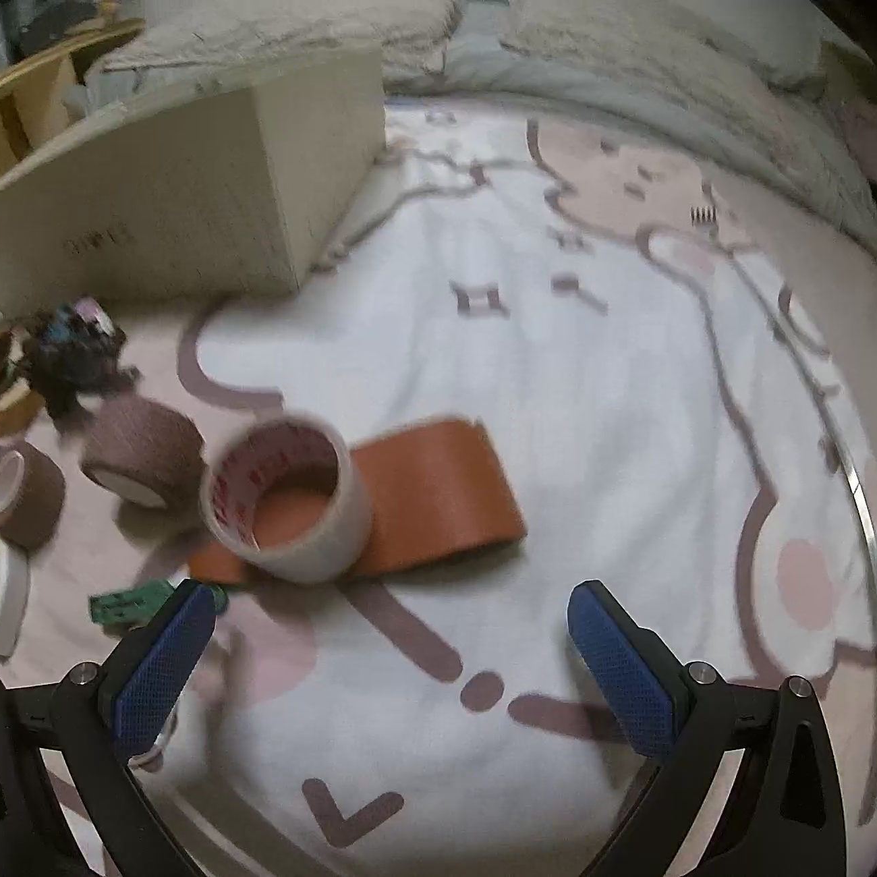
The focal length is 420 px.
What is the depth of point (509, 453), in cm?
14.9
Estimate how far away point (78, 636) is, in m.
0.114
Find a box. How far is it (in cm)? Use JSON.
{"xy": [216, 181], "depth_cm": 14.1}
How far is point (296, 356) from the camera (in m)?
0.175
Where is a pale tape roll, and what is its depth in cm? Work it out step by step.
Pixel: (276, 446)
Opposite edges: (249, 424), (320, 581)
Apparent size = √((320 − 249)² + (581 − 424)²) = 172 px
Actual size ≈ 5.0 cm
Distance = focal length × actual size ÷ apparent size = 420 × 5.0 ÷ 172 = 12.2 cm
